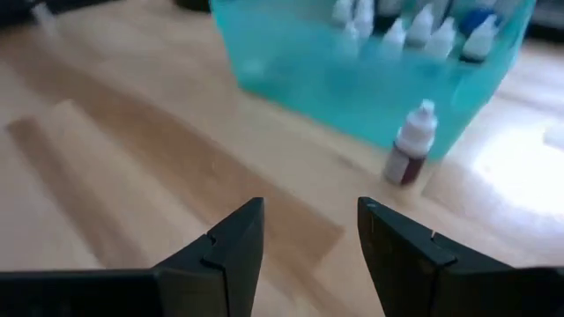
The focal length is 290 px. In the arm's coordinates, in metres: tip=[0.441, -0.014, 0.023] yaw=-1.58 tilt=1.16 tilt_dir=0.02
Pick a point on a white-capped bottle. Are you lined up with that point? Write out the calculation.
White-capped bottle: pixel (414, 141)
Where the gripper would land if lowered vertically: (315, 254)
Offset right in the image ~ 0.054 m
Offset up in the image ~ 0.043 m
Image right, in the arm's axes = (cos(yaw), sin(yaw)) = (cos(-1.58), sin(-1.58)) = (-0.009, -1.000)
Image up, in the arm's axes = (-sin(yaw), cos(yaw)) = (1.000, -0.009)
Move = offset right * image right + offset up * image up = 0.054 * (-0.009, -1.000) + 0.043 * (1.000, -0.009) = (0.043, -0.054) m
New position = tip + move = (0.441, -0.014) + (0.043, -0.054) = (0.484, -0.068) m
Distance to move = sqrt(0.043**2 + (-0.054)**2) = 0.069 m
Lined up (within 0.02 m)? 0.069 >= 0.02, so no
